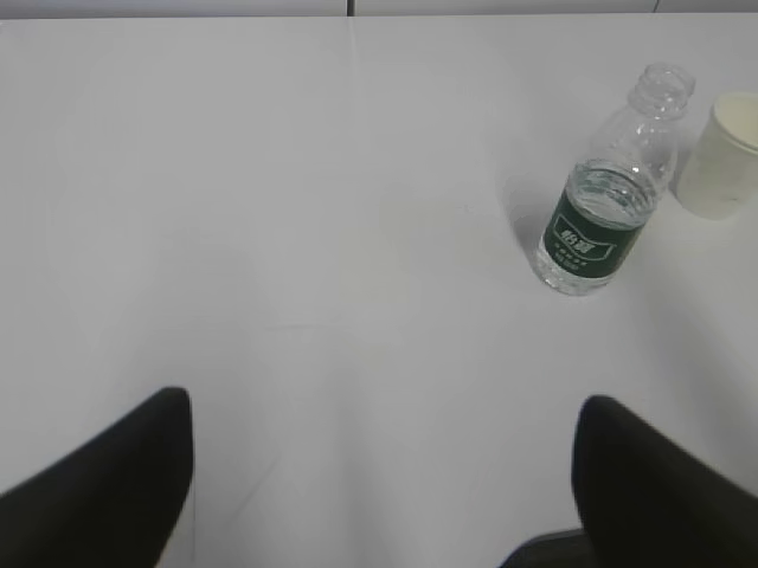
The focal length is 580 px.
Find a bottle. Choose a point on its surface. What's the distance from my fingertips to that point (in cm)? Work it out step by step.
Where the fingertips would meet: pixel (390, 417), depth ~ 12.0 cm
Bottle: pixel (598, 201), depth ~ 37.3 cm
Ahead = object depth - fingertip depth = 37.3 - 12.0 = 25.3 cm
Right of the fingertips ~ 13.8 cm
Down from the fingertips ~ -7.2 cm
Distance = sqrt(ahead**2 + right**2 + down**2) = sqrt(25.3**2 + 13.8**2 + (-7.2)**2) = 29.7 cm
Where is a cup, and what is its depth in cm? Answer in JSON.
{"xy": [725, 155], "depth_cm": 45.5}
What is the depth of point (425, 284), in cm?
42.7
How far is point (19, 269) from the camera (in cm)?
41.1
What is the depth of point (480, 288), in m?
0.428
